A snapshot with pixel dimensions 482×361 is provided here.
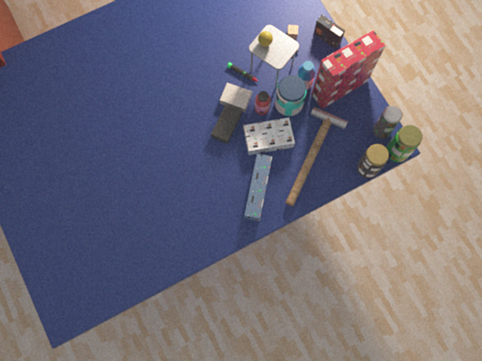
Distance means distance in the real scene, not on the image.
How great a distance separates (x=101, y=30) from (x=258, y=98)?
0.57 m

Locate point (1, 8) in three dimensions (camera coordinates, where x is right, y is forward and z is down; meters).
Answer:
(-0.988, 2.240, -0.709)

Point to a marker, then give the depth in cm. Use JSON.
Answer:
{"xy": [242, 72], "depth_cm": 167.5}

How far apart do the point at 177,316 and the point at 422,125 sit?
51.60 inches

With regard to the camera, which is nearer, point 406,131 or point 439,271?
point 406,131

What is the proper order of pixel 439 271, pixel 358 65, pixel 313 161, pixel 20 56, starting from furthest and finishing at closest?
pixel 439 271
pixel 20 56
pixel 313 161
pixel 358 65

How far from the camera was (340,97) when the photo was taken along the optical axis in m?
1.66

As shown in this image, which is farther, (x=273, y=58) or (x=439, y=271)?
(x=439, y=271)

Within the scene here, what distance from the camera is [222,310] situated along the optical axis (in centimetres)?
214.9

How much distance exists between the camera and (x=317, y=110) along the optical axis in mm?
1629

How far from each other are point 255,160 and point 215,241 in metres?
0.26

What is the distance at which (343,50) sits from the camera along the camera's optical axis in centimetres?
146.9

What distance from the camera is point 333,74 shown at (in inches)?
57.12

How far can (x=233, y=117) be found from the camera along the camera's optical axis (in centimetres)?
162.1

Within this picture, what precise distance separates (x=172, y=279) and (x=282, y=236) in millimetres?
797

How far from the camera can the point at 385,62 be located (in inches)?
96.09

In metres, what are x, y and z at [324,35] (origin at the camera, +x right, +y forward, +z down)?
(0.261, 1.691, -0.451)

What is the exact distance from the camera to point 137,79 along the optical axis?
1.69 m
